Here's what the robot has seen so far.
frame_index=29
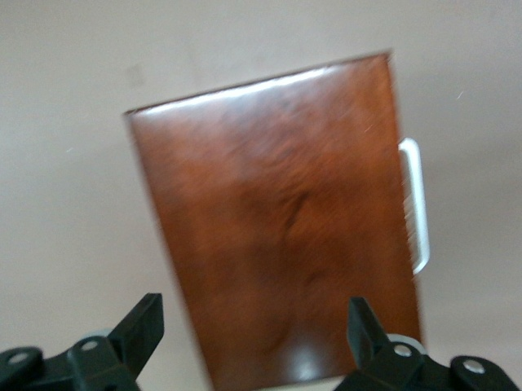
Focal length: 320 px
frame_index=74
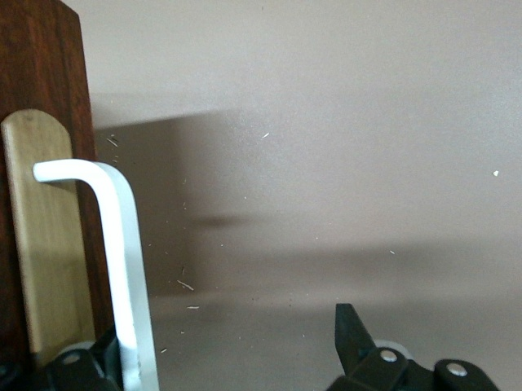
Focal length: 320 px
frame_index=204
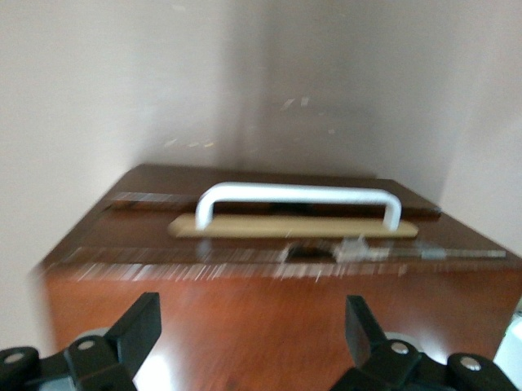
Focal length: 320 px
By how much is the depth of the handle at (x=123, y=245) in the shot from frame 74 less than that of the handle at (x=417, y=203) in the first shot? 41.9 centimetres
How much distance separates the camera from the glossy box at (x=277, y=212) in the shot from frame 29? 32.2 centimetres
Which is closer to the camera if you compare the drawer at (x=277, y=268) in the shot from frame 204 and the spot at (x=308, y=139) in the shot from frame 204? the drawer at (x=277, y=268) in the shot from frame 204
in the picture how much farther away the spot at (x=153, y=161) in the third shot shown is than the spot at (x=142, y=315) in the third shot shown 24.1 centimetres
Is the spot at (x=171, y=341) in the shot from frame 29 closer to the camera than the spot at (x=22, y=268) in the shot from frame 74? no
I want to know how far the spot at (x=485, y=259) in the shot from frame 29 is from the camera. 54.9 centimetres
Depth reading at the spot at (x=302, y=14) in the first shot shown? 46.8 centimetres
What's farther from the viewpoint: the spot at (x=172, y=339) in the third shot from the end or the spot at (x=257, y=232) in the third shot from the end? the spot at (x=172, y=339) in the third shot from the end
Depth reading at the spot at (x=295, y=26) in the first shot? 47.2 centimetres
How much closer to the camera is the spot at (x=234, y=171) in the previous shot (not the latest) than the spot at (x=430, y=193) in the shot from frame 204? 17.2 centimetres
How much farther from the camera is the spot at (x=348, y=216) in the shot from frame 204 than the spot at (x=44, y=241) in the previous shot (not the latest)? 16.0 centimetres
